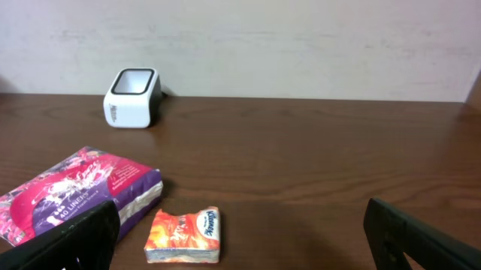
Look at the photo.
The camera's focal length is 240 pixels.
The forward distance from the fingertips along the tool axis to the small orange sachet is ninety-six millimetres.
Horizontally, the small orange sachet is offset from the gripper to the left.
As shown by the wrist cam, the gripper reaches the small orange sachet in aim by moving down.
